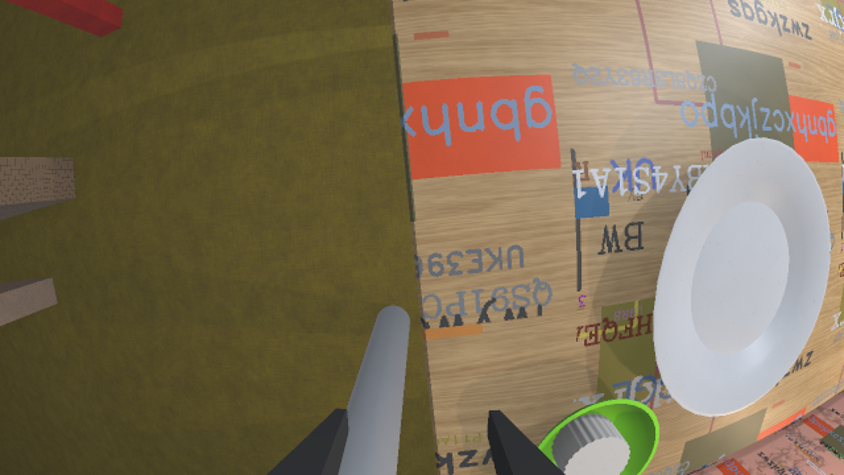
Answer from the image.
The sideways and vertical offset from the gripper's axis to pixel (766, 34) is 0.26 m right and 0.21 m up.
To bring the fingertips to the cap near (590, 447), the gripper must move 0.10 m right, 0.06 m down and 0.04 m forward.
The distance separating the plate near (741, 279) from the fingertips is 0.23 m.
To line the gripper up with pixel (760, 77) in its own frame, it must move 0.17 m up.
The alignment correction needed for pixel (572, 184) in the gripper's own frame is 0.08 m right and 0.09 m up.
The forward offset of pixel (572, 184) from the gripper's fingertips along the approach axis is 0.07 m.
